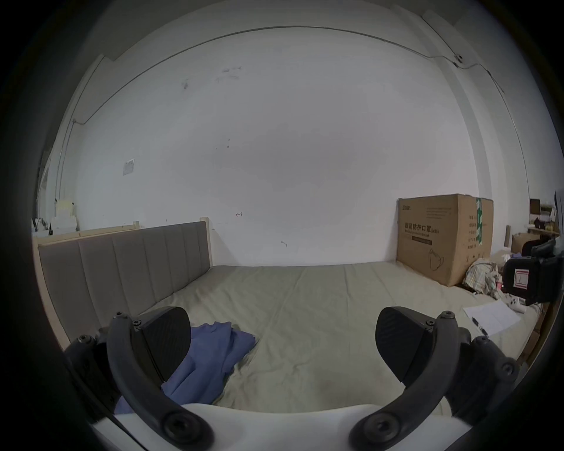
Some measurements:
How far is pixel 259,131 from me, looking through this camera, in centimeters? Approximately 114.4 cm
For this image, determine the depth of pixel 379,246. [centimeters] Approximately 115.8 cm
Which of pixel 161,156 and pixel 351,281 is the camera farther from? Pixel 161,156
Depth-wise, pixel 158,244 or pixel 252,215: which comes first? Pixel 158,244
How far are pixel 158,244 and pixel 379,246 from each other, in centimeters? Approximately 144.6 cm
